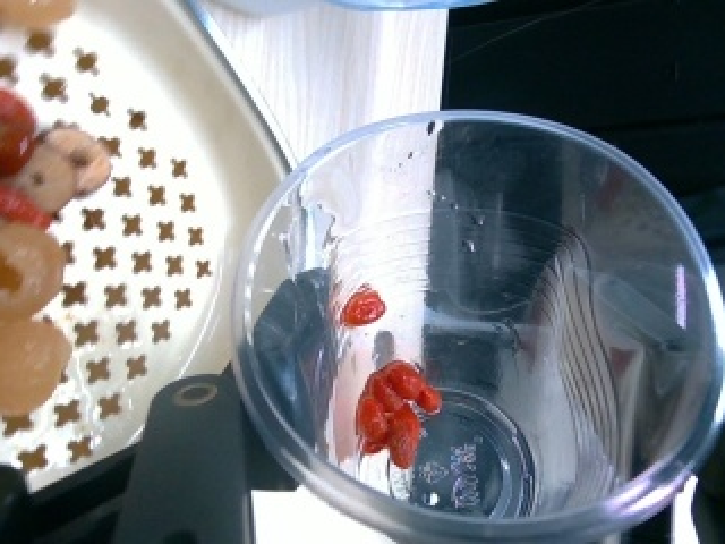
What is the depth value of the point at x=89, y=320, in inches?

roughly 5.5 in

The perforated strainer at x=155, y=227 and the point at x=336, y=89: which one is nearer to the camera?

the perforated strainer at x=155, y=227

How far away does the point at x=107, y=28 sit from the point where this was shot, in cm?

roughly 13.8 cm

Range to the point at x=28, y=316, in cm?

roughly 12.7 cm

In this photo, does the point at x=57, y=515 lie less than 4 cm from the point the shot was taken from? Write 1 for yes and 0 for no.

0

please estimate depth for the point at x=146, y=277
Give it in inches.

roughly 6.1 in

